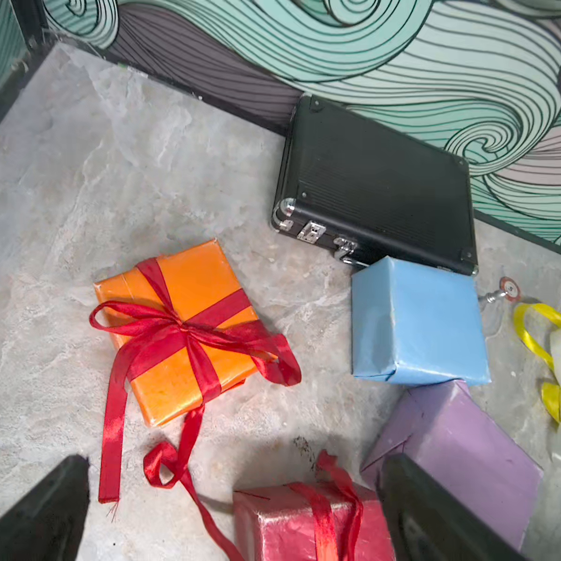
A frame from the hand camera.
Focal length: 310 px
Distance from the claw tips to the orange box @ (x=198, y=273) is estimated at 23.9 centimeters.
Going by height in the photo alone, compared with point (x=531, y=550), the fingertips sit higher.
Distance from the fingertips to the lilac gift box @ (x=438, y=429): 33.1 centimeters.
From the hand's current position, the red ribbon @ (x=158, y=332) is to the left.
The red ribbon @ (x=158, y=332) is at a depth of 28.8 centimeters.
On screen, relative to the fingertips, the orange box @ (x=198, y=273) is higher.
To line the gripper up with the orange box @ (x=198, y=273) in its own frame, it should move 3.7 centimeters left and 4.7 centimeters down.
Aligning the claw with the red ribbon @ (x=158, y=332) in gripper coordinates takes 7.0 centimeters left and 7.7 centimeters down.
